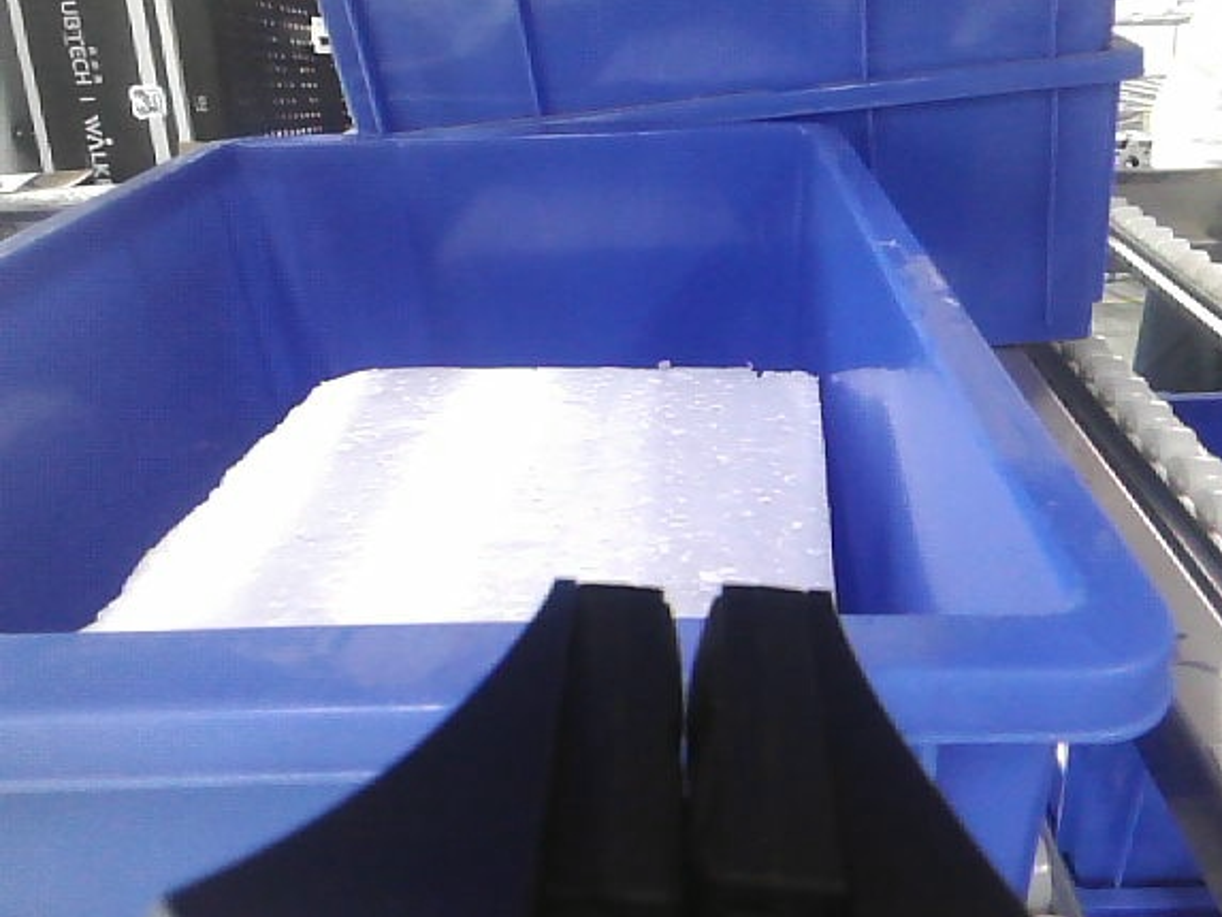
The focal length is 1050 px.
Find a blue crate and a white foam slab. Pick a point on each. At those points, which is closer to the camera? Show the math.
Blue crate: pixel (182, 308), depth ≈ 50.7 cm
White foam slab: pixel (423, 493), depth ≈ 40.7 cm
Compare the depths: 40.7 < 50.7
Answer: white foam slab
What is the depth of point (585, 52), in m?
0.587
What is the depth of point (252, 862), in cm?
7.0
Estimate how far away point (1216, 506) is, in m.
0.523
